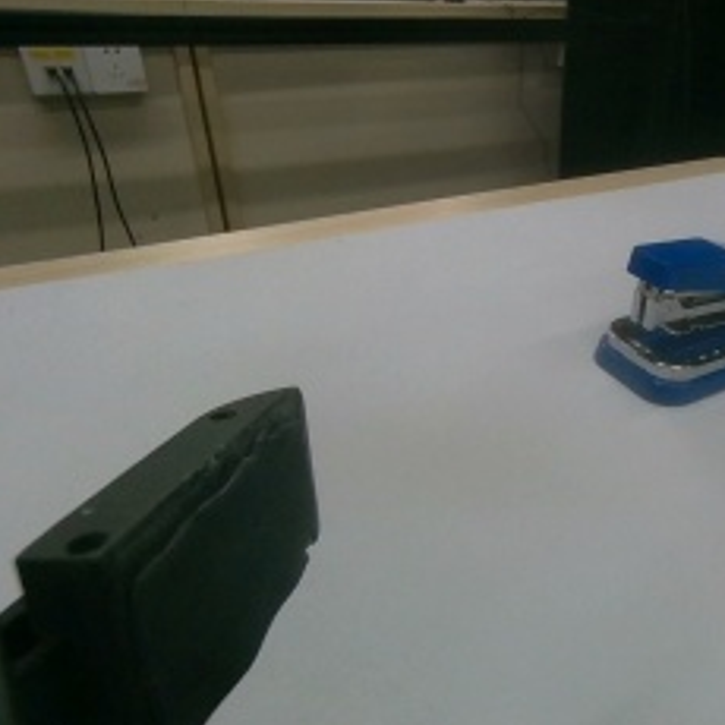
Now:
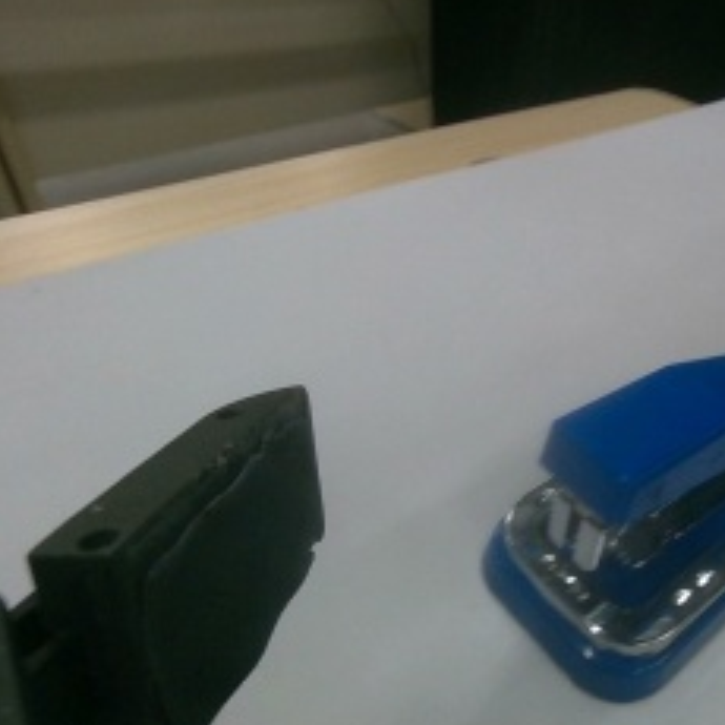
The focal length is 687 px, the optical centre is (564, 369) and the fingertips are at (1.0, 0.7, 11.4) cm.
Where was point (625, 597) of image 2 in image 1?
[664, 347]
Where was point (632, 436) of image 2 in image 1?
[672, 252]
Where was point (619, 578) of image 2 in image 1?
[661, 338]
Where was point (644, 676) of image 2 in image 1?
[676, 389]
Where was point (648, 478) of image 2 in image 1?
[679, 266]
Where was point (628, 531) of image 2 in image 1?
[669, 308]
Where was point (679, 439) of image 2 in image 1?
[698, 256]
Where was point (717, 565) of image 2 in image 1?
out of view
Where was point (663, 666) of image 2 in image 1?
[688, 391]
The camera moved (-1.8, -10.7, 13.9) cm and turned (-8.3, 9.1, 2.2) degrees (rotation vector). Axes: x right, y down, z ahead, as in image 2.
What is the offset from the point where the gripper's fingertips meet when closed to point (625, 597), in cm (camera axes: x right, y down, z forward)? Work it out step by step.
In image 1: (664, 347)
Lens distortion: small
Corrected for the turn = (664, 347) rotated by (8.3, -9.1, -2.2) degrees = (552, 245)
Parallax in y = 245 − 597 = -352 px
Pixels from centre = 245 − 369 = -124 px
Depth = (focal length × move down − pixels from centre × move ahead) ÷ parallax = (687 × (-10.7) − (-124) × 13.9) ÷ (-352) = (-7350.9 − (-1723.6)) ÷ (-352) = -5627.3 ÷ (-352) = 16.0 cm
Right of the camera = (x − centre x) × depth ÷ focal length = (625 − 564) × 16.0 ÷ 687 = 1.4 cm
Down from the camera = (y − centre y) × depth ÷ focal length = (597 − 369) × 16.0 ÷ 687 = 5.3 cm
Offset = (right, down, depth) − fingertips = (1.4, 5.3, 16.0) − (1.0, 0.7, 11.4) = (0.4, 4.6, 4.6) cm
Is that point where the fingertips would close? no
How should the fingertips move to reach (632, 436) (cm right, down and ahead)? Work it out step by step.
In image 1: (672, 252)
Lens distortion: small
Corrected for the turn = (672, 252) rotated by (8.3, -9.1, -2.2) degrees = (557, 146)
Parallax in y = 146 − 436 = -290 px
Pixels from centre = 146 − 369 = -223 px
Depth = (focal length × move down − pixels from centre × move ahead) ÷ parallax = (687 × (-10.7) − (-223) × 13.9) ÷ (-290) = (-7350.9 − (-3099.7)) ÷ (-290) = -4251.2 ÷ (-290) = 14.7 cm
Right of the camera = (x − centre x) × depth ÷ focal length = (632 − 564) × 14.7 ÷ 687 = 1.5 cm
Down from the camera = (y − centre y) × depth ÷ focal length = (436 − 369) × 14.7 ÷ 687 = 1.4 cm
Offset = (right, down, depth) − fingertips = (1.5, 1.4, 14.7) − (1.0, 0.7, 11.4) = (0.5, 0.7, 3.3) cm
Is that point where the fingertips would close? no
